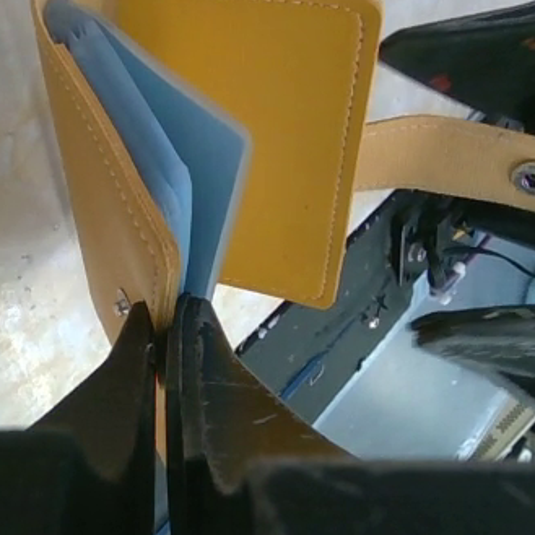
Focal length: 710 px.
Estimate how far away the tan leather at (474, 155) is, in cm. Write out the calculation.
Real size ≈ 1.9 cm
Edge pixels: (469, 197), (479, 124)
Size in the image = √((479 - 469)² + (197 - 124)²) = 74 px
Depth = focal length × real size / size in the image = 710 × 1.9 / 74 = 18.2 cm
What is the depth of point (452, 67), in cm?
21.6
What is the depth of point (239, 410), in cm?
8.7
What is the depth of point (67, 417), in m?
0.086
